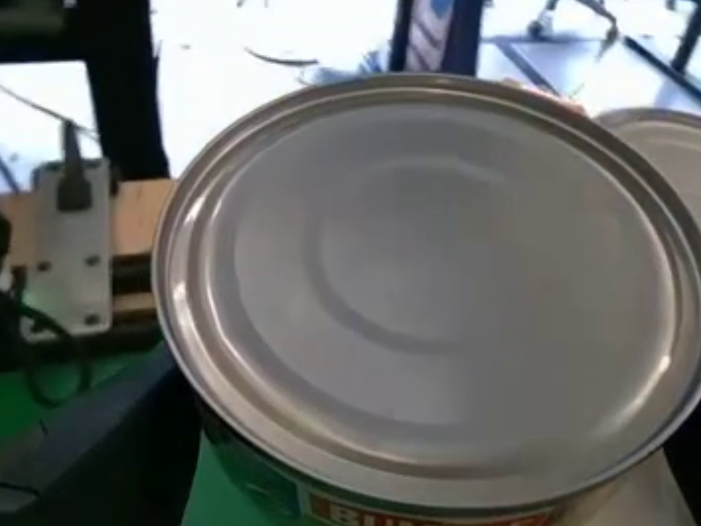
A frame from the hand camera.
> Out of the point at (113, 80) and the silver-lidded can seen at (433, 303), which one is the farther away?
the point at (113, 80)
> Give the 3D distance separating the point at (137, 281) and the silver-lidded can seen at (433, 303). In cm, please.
39.1 cm
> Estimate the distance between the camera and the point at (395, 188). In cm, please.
10.0 cm
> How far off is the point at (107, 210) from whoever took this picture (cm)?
48.9 cm
